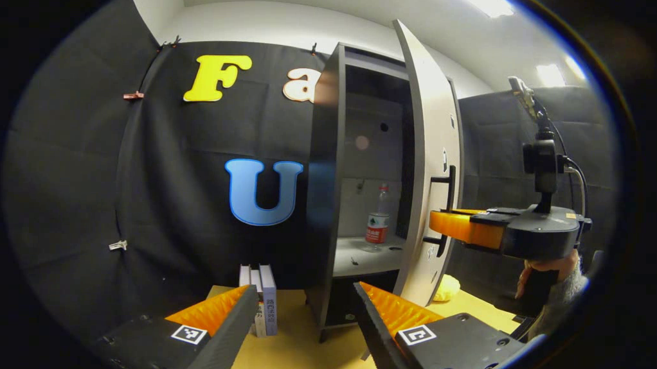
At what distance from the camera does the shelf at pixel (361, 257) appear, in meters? Maybe 0.565 m.
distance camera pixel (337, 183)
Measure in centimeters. Roughly 43.5 cm.
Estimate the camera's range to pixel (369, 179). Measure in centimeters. Looks like 76.0 cm.
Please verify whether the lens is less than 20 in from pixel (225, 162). no
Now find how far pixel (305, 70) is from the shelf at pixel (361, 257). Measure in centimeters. About 97.2 cm apart.
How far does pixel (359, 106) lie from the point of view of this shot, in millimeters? Around 745 mm.
